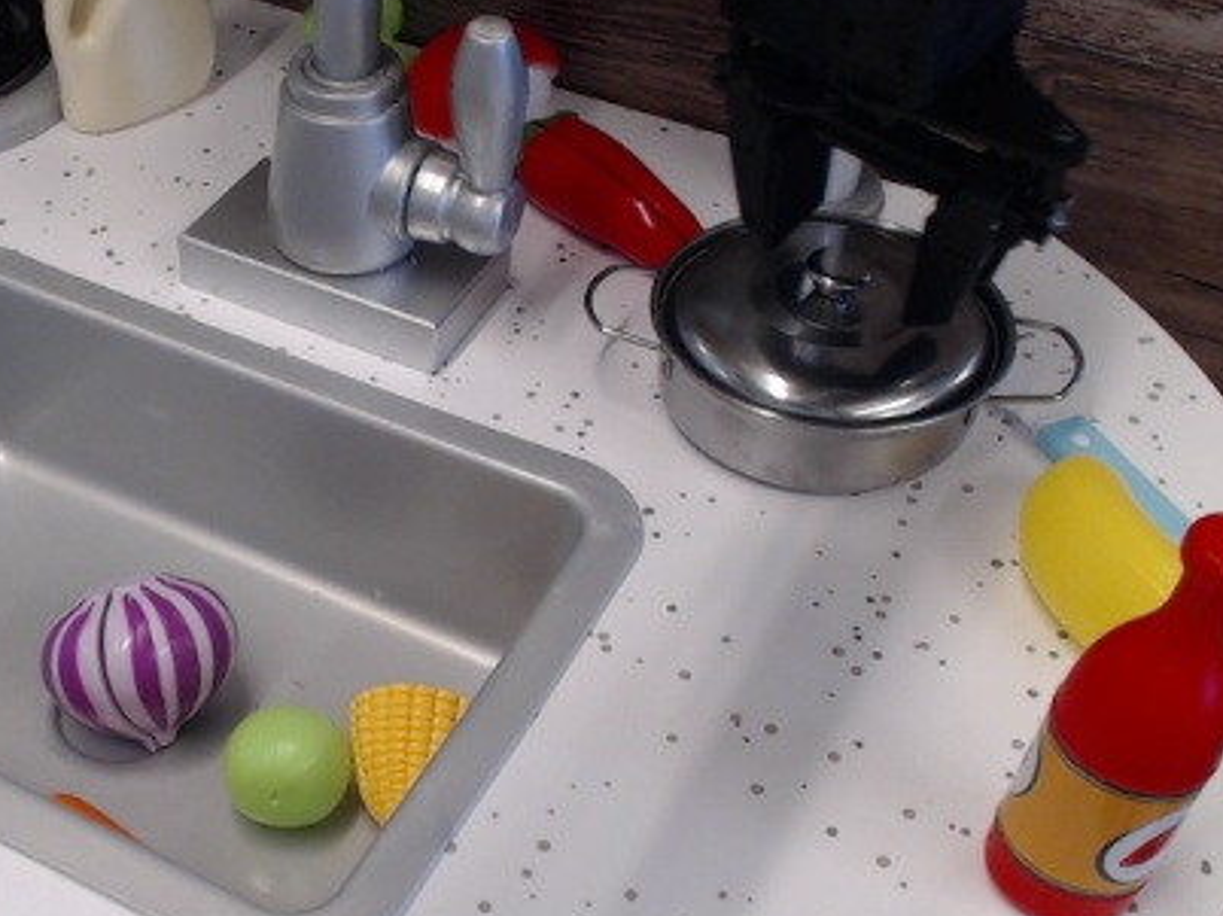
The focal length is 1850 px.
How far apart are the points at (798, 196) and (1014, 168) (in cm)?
7.8
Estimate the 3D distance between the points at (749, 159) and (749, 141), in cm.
0.6
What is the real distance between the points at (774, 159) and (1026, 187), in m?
0.068
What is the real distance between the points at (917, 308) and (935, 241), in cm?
2.7
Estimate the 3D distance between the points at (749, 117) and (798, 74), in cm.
1.7
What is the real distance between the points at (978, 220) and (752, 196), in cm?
7.2
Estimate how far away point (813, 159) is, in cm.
51.0
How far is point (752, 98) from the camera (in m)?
0.480
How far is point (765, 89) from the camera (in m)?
0.478
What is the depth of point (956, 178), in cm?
45.7
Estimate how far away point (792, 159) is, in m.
0.500
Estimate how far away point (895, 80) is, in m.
0.444
